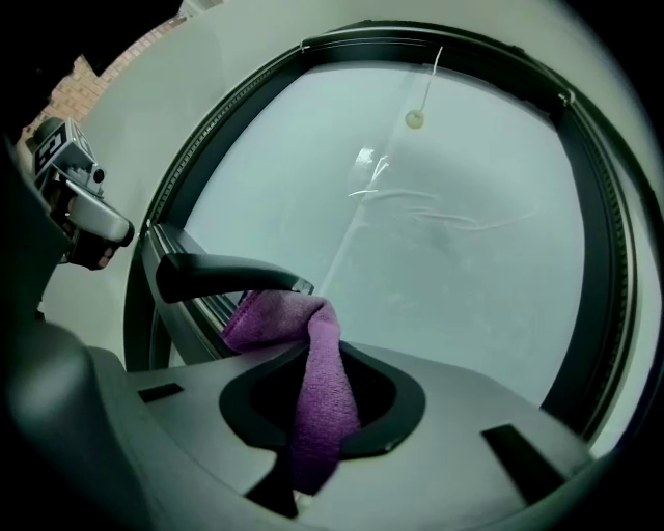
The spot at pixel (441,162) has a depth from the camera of 17.2 centimetres.
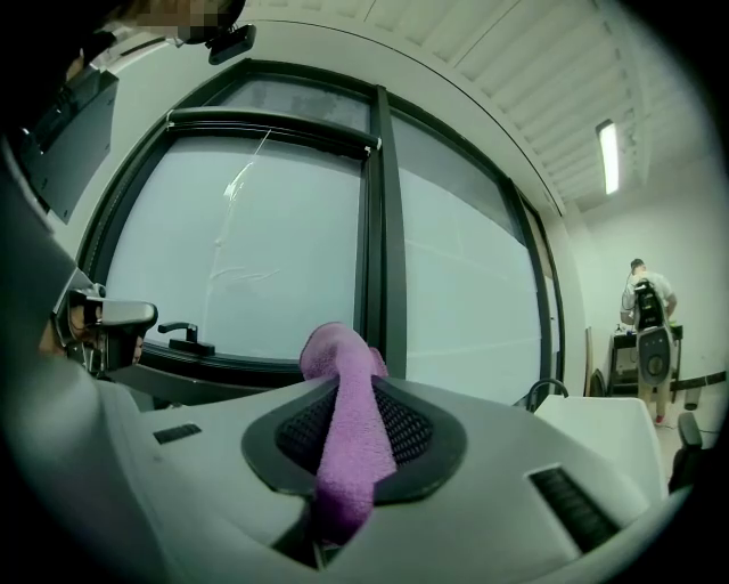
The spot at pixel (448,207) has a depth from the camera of 73.9 centimetres.
